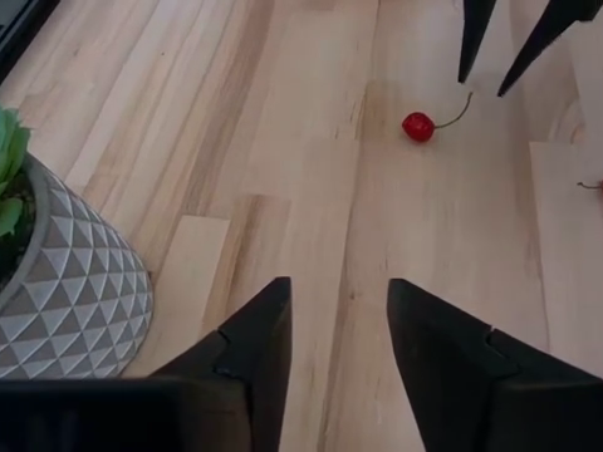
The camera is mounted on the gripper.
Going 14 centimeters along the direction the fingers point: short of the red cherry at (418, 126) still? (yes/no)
yes
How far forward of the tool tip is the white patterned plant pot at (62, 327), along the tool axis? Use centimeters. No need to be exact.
8 centimeters
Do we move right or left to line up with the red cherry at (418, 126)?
right
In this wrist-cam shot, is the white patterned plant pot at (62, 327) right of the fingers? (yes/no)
no
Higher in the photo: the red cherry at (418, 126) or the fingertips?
the red cherry at (418, 126)
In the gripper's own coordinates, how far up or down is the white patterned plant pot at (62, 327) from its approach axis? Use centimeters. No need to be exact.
6 centimeters down
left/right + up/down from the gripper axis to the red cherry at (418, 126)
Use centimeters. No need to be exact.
8 centimeters right, then 2 centimeters up
